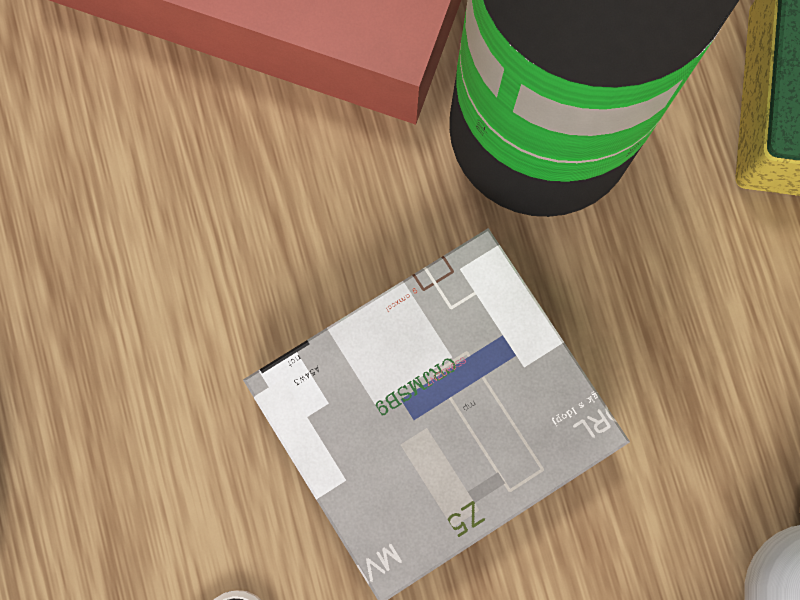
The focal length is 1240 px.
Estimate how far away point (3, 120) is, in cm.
39.5
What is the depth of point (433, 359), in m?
0.354
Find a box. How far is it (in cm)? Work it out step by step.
Position in the image: (435, 414)
Edge pixels: (312, 491), (560, 338)
Apparent size = √((560 - 312)² + (491 - 338)²) = 291 px
Actual size ≈ 8.3 cm
Distance = focal length · actual size / apparent size = 1240 · 8.3 / 291 = 35.4 cm
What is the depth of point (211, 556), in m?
0.371
